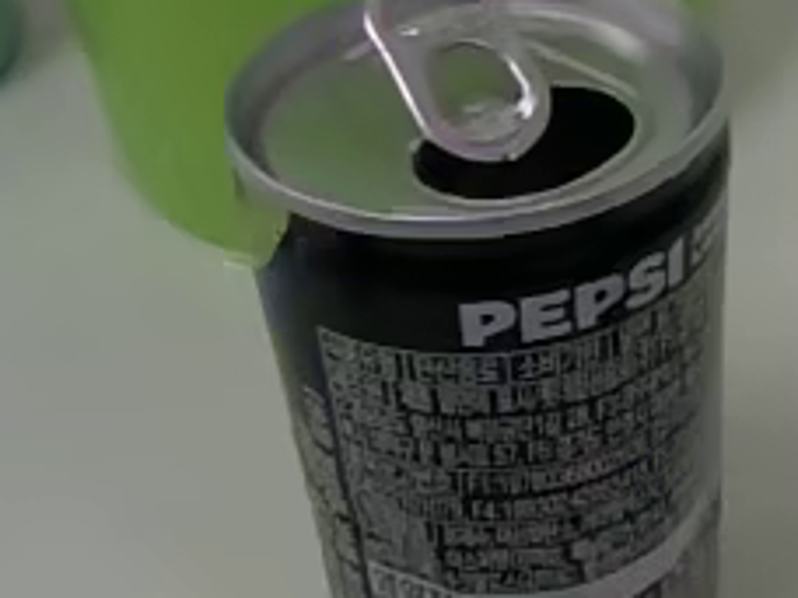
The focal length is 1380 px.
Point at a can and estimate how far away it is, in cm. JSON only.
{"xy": [488, 295], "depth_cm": 12.6}
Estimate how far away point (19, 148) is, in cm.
33.9
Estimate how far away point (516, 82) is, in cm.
14.6
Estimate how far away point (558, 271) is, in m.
0.126
